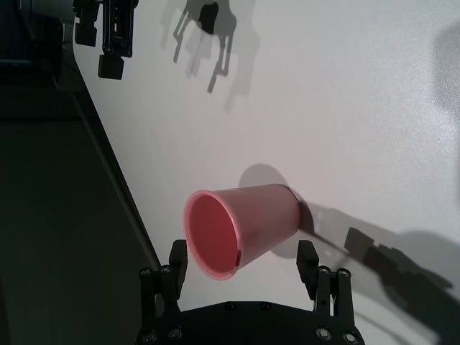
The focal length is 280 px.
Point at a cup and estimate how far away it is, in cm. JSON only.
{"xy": [241, 222], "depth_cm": 18.6}
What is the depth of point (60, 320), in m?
0.737
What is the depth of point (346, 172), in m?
0.207
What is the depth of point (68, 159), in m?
1.125
